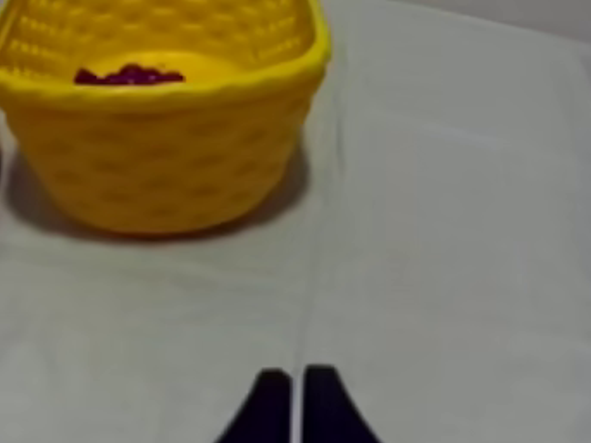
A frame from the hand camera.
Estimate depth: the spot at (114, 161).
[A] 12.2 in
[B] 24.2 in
A
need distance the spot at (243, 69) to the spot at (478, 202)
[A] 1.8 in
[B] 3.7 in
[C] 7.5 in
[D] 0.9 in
C
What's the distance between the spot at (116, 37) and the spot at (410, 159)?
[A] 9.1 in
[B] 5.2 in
A
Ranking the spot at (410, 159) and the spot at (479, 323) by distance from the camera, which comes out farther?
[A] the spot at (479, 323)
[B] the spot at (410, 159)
B
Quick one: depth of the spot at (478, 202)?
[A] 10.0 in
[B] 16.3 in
B
